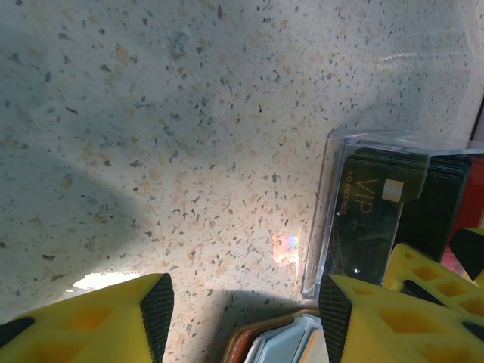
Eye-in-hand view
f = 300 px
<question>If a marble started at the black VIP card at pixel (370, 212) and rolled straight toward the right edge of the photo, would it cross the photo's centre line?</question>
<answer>No</answer>
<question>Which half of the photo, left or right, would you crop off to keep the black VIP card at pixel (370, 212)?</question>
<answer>Left</answer>
